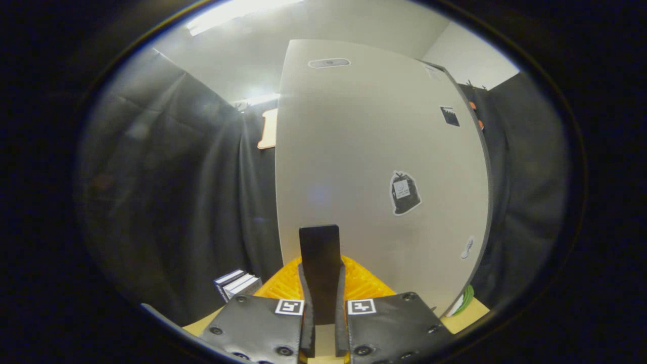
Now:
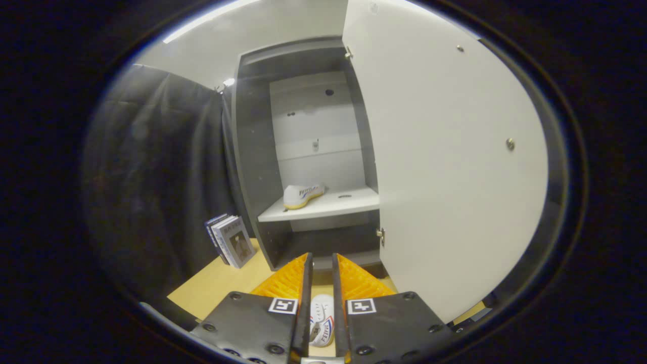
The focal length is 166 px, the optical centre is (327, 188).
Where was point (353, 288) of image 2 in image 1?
on the gripper
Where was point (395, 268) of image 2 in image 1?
hidden
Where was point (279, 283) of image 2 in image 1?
on the gripper
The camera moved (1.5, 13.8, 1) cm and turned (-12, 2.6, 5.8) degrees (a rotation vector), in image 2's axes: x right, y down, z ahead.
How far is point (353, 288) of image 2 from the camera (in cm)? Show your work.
Match in image 1: it moves with the camera, so can't triangulate
Depth by eye ≈ 8.0 cm
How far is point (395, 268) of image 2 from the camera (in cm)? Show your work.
Match in image 1: hidden, so can't triangulate
Depth by eye ≈ 30.9 cm
